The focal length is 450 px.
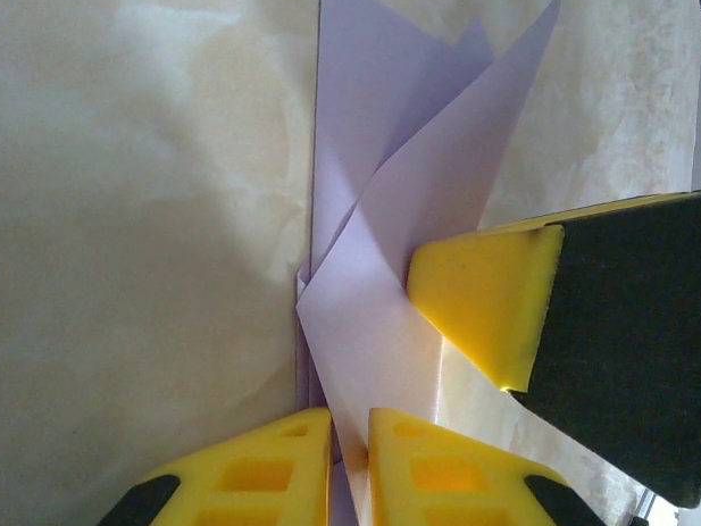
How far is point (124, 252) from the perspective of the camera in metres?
0.066

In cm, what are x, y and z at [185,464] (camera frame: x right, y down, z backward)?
(-2.5, 3.1, -6.8)

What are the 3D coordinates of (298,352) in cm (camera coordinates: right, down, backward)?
(-1.1, 1.8, -9.2)

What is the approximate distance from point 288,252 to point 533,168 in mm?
116

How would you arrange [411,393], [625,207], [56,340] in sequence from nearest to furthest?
[56,340] < [625,207] < [411,393]

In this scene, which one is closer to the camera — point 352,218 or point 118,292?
point 118,292

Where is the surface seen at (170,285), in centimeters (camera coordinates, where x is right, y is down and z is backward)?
(-2.9, 0.4, -7.2)

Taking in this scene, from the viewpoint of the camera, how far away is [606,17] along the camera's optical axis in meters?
0.209

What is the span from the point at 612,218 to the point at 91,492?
9.5 cm

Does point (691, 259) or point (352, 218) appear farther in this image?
point (352, 218)

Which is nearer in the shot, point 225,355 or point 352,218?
point 225,355

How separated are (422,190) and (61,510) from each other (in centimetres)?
9.8

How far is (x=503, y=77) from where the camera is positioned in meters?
0.143

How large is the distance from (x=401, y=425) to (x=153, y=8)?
0.080 meters

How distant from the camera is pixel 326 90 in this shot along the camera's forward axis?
0.091m

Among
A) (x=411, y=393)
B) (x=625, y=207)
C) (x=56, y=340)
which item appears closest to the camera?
(x=56, y=340)

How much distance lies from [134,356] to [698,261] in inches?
3.55

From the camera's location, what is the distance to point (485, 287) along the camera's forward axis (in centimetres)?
9.2

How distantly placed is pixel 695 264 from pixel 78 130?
0.095m

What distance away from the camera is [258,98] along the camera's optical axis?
0.263ft

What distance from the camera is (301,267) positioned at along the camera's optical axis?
0.091 m

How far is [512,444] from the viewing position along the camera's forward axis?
0.568ft

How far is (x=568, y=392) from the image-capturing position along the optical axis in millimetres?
82
